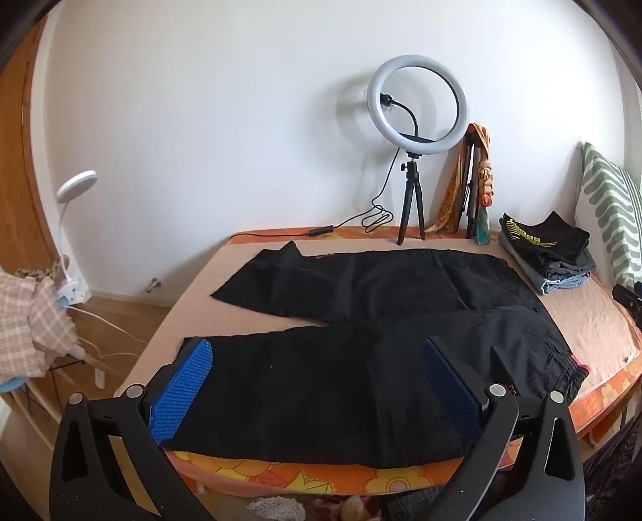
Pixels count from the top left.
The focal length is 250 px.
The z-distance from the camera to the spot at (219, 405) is 253 mm.
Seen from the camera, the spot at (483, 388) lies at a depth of 62 mm.
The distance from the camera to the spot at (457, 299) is 386 mm.
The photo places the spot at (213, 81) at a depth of 487 mm.
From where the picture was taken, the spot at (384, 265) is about 492 mm away.
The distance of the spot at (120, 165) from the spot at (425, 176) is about 1008 mm.
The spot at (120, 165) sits 616 mm from the camera.
